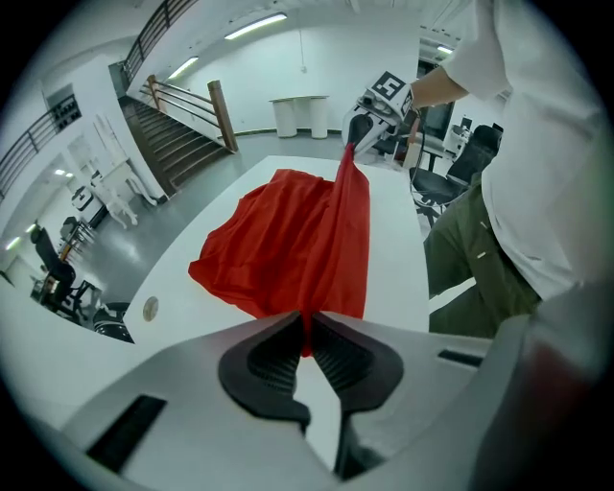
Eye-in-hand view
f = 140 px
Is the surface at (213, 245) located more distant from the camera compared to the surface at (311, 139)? No
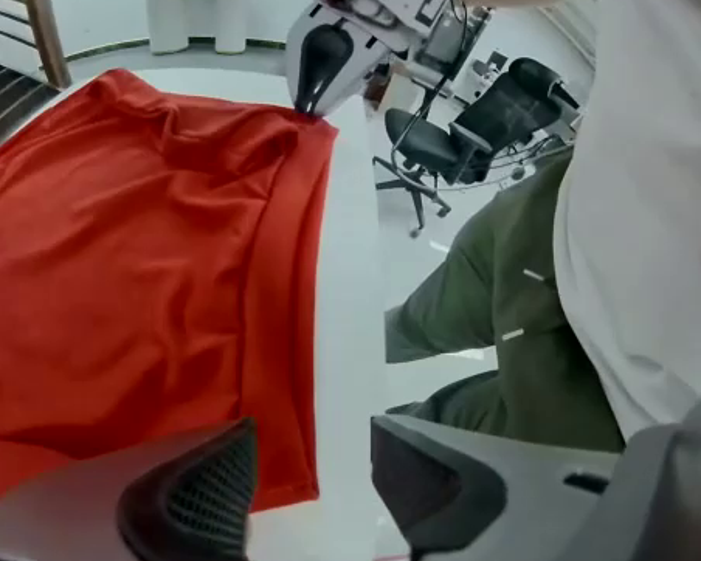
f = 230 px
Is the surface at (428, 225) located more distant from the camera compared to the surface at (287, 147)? Yes
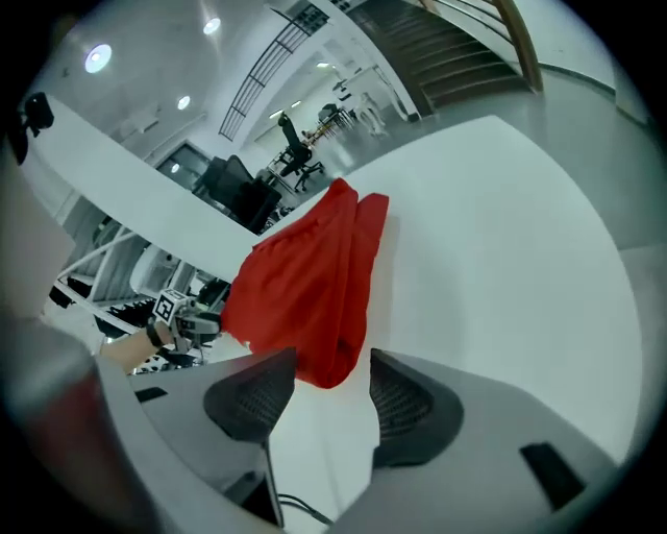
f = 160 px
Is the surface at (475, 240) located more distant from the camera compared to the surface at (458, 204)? No
